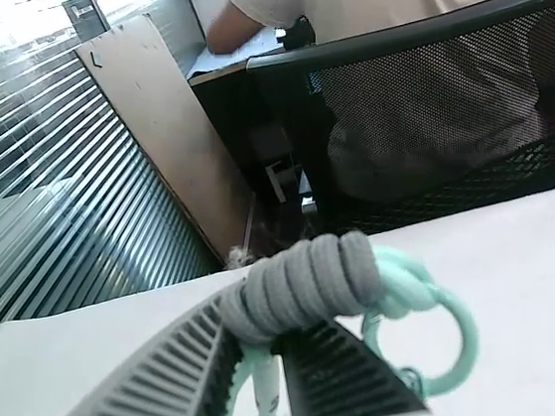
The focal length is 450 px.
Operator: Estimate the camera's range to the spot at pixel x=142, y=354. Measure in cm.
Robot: Approx. 10.1 centimeters.
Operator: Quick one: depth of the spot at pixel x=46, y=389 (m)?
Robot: Approx. 0.489 meters.
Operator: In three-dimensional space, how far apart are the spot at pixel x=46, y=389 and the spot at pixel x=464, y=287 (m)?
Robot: Approx. 0.441 meters.
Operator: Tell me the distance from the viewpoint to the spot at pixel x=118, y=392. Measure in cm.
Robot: Approx. 9.0 centimeters.
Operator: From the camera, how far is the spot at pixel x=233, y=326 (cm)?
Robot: Approx. 11.2 centimeters.
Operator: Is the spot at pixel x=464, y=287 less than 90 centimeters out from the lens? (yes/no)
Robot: Yes.
